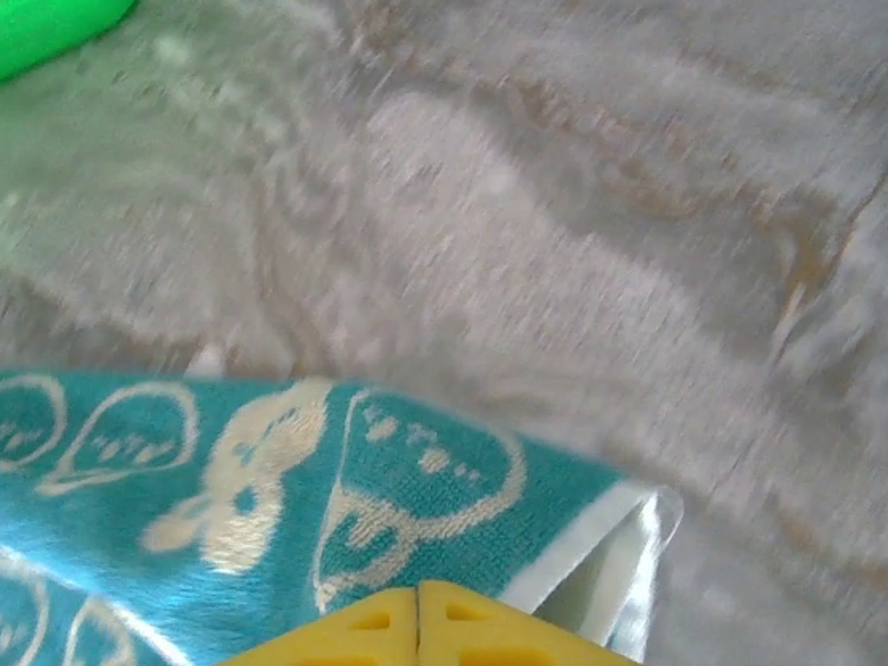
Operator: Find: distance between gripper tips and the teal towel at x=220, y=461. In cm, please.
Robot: 10cm
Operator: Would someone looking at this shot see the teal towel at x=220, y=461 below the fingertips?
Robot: no
